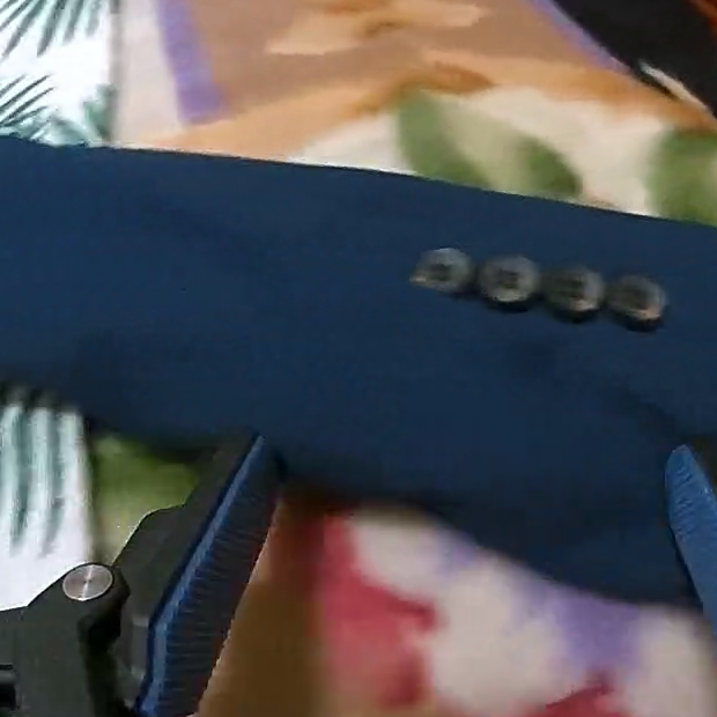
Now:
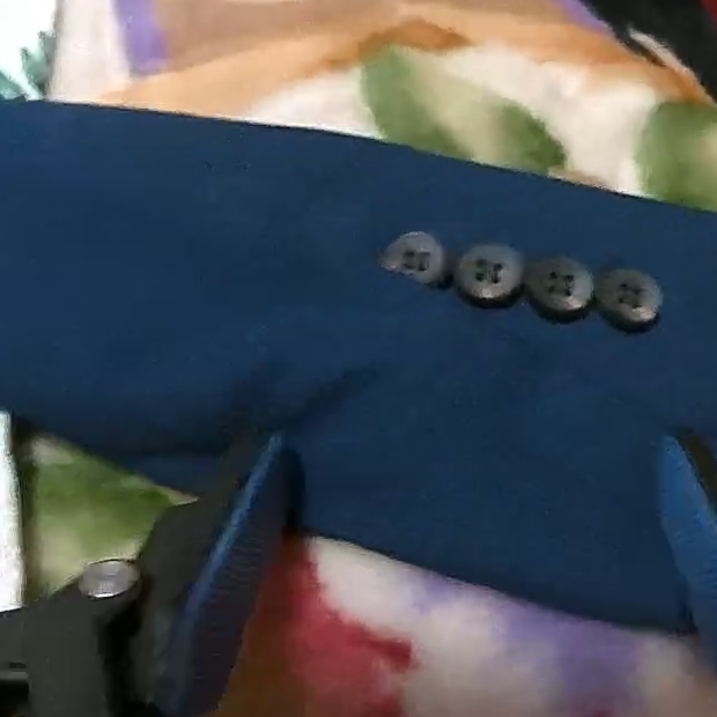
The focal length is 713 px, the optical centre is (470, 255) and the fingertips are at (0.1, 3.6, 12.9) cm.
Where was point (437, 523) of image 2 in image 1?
[460, 500]
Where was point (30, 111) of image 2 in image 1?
[89, 155]
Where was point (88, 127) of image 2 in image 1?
[141, 169]
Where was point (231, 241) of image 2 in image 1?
[279, 259]
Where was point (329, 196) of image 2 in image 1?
[360, 221]
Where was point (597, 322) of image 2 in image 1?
[606, 321]
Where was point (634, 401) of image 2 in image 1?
[641, 392]
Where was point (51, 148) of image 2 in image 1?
[107, 187]
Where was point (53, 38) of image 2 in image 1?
[112, 91]
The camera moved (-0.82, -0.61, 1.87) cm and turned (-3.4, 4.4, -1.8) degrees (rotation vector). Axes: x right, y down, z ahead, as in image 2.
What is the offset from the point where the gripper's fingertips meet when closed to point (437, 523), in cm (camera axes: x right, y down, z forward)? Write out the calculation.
Same point in image 1: (460, 500)
Lens distortion: small
Without the rotation = (460, 500) rotated by (3.4, -4.4, 1.8) degrees = (399, 453)
Shift in y = 453 - 523 = -70 px
Pixels from centre = 453 - 255 = 198 px
Depth = (focal length * move down - pixels from centre * move ahead) / shift = (713 * (-0.61) - 198 * 1.87) / (-70) = (-434.93 - 370.26) / (-70) = -805.19 / (-70) = 11.5 cm
Right of the camera ≈ -0.6 cm
Down from the camera ≈ 4.5 cm
From the fingertips = (right, down, depth) - fingertips = (-0.6, 4.5, 11.5) - (0.1, 3.6, 12.9) = (-0.7, 0.9, -1.4) cm
Between the fingers? yes
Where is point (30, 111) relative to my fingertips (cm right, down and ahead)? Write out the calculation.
Same point in image 1: (89, 155)
Lens distortion: too large to triangulate
Depth ≈ 13.8 cm
Right of the camera ≈ -10.0 cm
Down from the camera ≈ -3.3 cm
From the fingertips = (right, down, depth) - fingertips = (-10.0, -3.3, 13.8) - (0.1, 3.6, 12.9) = (-10.1, -6.9, 0.9) cm
Between the fingers? no
